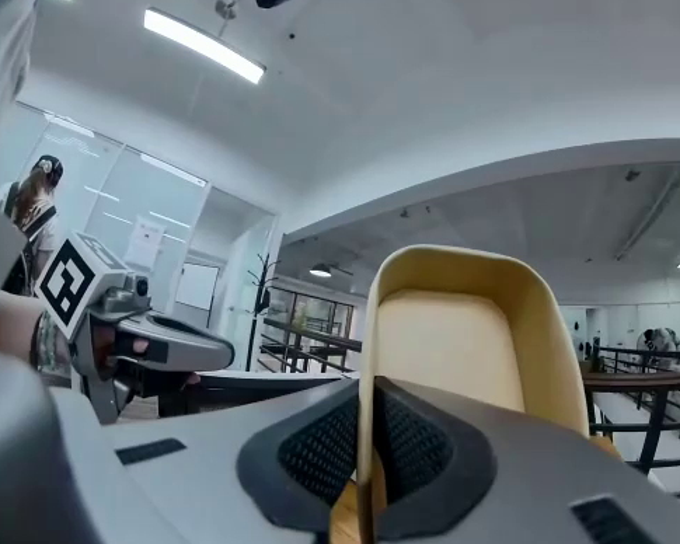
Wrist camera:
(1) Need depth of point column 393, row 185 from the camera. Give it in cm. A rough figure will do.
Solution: around 154 cm
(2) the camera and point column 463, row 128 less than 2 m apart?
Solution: yep
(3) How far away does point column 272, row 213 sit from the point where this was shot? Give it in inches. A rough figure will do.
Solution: around 109 in
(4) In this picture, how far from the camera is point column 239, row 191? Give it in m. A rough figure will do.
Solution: around 2.55 m
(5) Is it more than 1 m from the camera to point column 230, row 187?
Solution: yep
